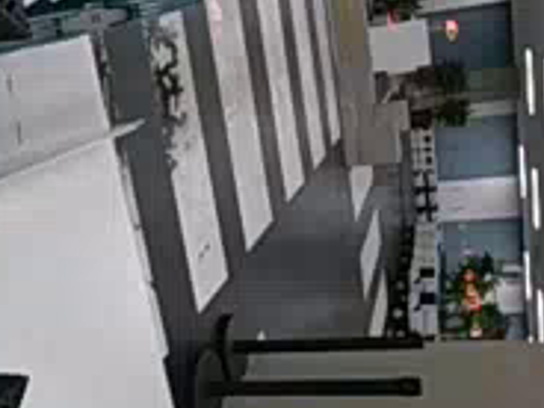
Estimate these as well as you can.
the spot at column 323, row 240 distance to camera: 5.30 meters.
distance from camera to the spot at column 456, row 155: 13.82 meters.
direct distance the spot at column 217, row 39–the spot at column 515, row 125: 11.56 meters.
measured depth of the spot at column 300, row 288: 4.38 meters.
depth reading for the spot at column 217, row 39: 3.18 meters.
